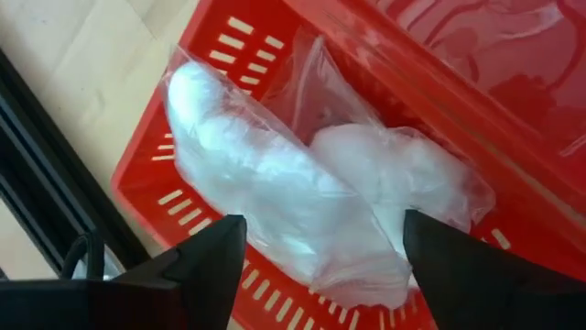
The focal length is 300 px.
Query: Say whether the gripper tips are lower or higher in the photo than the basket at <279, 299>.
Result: higher
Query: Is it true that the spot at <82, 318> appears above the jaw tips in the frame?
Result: no
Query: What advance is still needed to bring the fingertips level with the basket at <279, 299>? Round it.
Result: 1 inch
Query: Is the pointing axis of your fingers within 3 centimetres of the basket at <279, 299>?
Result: no
